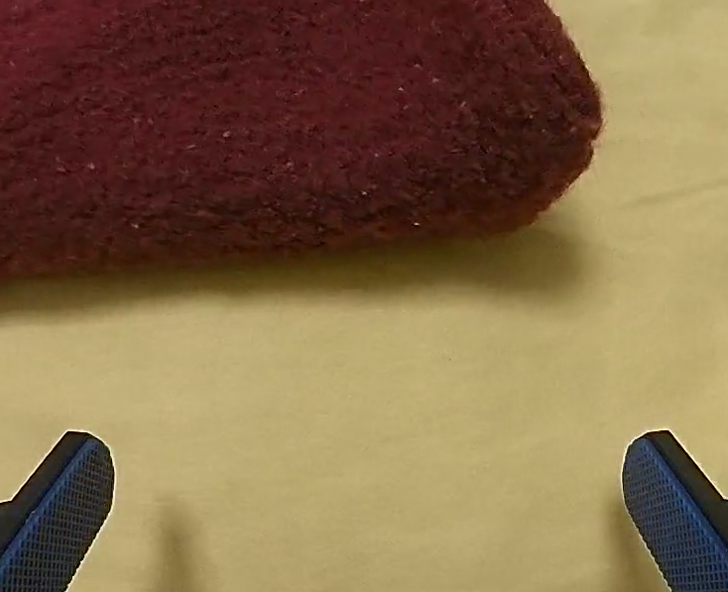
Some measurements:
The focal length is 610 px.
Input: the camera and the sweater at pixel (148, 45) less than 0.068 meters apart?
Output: No.
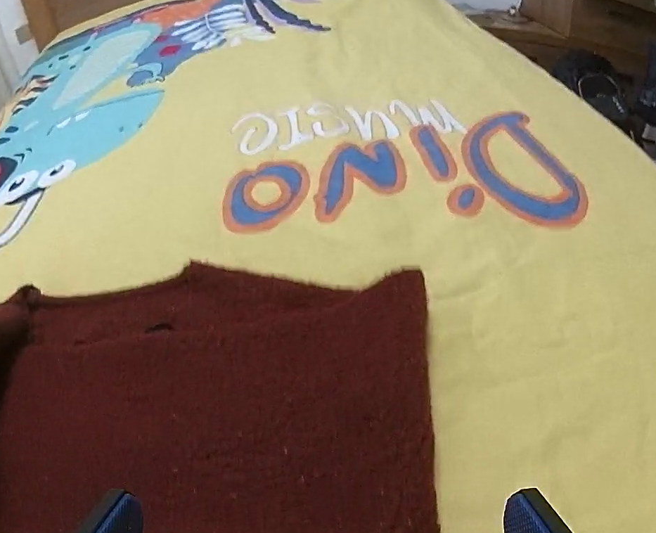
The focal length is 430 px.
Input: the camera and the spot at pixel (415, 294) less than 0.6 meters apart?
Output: Yes.
